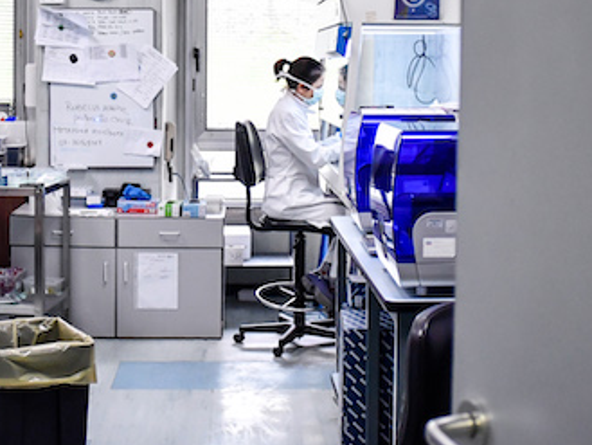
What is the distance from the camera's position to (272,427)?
4.39 m

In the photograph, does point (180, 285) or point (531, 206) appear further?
point (180, 285)

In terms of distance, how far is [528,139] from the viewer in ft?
3.41

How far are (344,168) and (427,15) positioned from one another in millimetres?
691

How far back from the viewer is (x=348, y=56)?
451 centimetres

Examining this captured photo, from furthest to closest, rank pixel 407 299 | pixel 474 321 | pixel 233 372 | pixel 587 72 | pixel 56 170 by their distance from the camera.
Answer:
pixel 56 170 > pixel 233 372 > pixel 407 299 > pixel 474 321 > pixel 587 72

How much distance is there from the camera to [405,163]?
310 cm

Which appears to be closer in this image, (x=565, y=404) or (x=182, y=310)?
(x=565, y=404)

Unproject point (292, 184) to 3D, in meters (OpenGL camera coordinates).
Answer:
(-0.02, 0.17, -5.73)

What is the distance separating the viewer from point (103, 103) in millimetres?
6327

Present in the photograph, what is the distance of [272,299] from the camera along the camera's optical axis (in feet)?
21.4

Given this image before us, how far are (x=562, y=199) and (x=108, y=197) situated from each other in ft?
17.2

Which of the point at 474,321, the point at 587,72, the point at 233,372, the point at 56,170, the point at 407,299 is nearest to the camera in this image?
the point at 587,72

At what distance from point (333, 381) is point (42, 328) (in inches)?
59.9

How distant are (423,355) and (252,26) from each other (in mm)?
4844

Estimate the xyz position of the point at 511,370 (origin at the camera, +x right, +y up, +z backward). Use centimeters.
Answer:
(19, -13, -109)

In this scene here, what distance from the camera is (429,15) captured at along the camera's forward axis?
4.51 m

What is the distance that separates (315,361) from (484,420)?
429cm

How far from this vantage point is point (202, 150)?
7108 millimetres

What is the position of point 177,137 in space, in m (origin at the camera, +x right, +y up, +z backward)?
(-0.67, 0.48, -7.02)

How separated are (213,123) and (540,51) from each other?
615cm

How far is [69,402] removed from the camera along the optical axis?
124 inches

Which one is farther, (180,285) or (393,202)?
(180,285)
